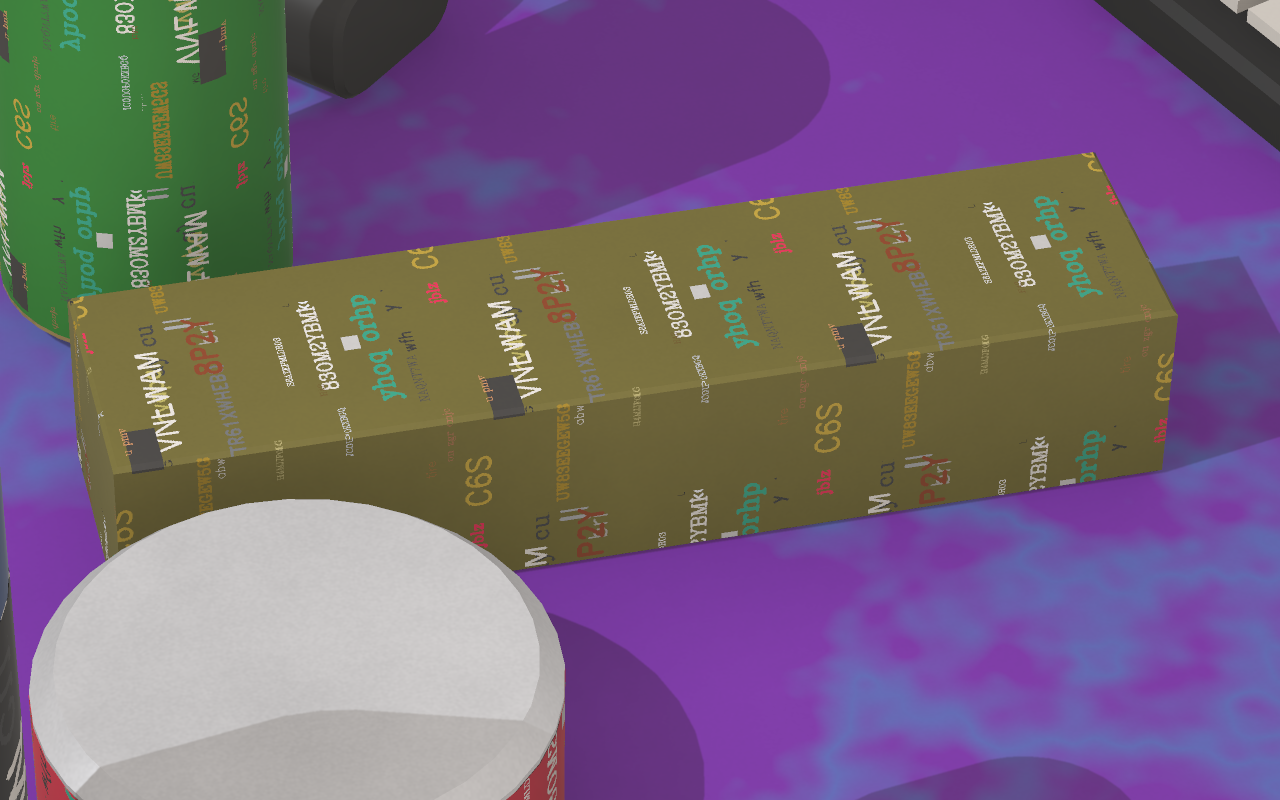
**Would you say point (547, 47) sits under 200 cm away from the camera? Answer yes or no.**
yes

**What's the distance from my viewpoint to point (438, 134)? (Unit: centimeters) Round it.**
It's 102 cm away.

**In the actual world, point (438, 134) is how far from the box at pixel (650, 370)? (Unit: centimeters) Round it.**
I'd say 12 cm.

